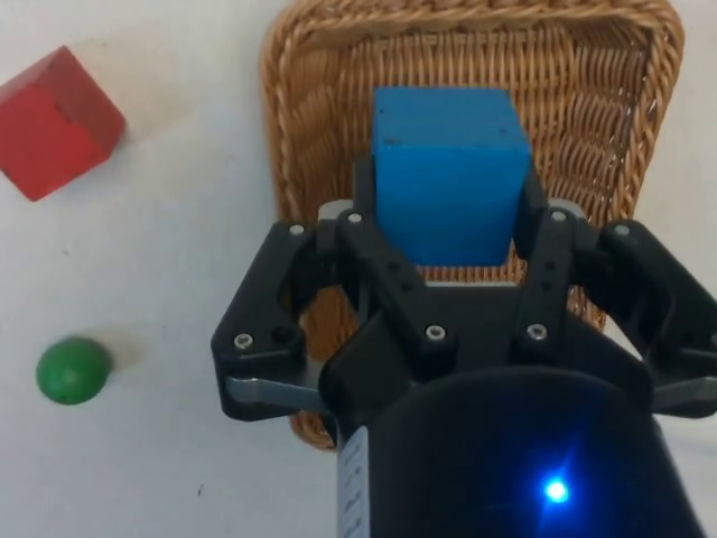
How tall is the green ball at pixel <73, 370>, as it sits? 4.2 cm
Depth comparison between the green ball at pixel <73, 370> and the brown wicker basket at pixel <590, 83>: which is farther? the green ball
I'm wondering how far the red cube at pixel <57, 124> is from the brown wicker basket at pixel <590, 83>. 26.8 cm
